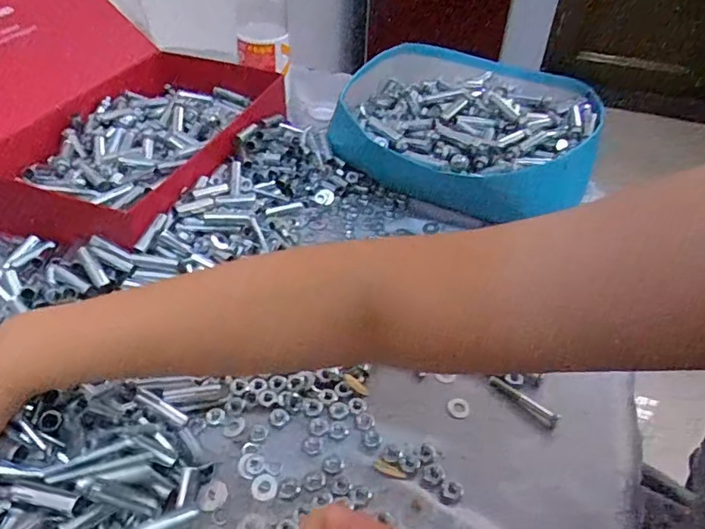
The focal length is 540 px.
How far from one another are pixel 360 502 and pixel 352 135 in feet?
1.17

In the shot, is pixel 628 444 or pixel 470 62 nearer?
pixel 628 444

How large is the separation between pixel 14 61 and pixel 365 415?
595 millimetres

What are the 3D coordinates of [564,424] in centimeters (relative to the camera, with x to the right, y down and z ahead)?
(15.7, 11.9, 40.3)

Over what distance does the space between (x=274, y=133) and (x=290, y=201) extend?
3.47 inches

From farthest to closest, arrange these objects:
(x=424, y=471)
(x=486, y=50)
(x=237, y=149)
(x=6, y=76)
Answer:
1. (x=486, y=50)
2. (x=6, y=76)
3. (x=237, y=149)
4. (x=424, y=471)

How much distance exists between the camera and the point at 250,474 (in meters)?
0.36

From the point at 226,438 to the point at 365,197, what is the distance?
31.2 cm

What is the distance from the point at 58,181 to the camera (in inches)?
19.17

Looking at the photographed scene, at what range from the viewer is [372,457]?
37.2cm

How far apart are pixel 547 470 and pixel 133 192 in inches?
16.17

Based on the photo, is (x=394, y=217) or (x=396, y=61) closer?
(x=394, y=217)

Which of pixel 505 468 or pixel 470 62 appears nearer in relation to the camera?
pixel 505 468

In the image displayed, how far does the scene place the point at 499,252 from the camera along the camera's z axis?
303 millimetres

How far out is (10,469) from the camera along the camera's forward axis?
30.5 cm

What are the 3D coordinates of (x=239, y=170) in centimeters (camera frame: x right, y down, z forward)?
(-11.4, -9.5, 54.5)

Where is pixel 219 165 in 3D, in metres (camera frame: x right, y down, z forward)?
(-0.133, -0.099, 0.543)

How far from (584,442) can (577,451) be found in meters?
0.01

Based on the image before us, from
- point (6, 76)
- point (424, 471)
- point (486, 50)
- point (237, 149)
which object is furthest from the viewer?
point (486, 50)

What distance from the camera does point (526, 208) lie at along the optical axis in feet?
1.87

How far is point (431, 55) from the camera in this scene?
712 mm

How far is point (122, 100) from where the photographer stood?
0.62 m

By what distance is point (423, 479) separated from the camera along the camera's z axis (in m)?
0.36
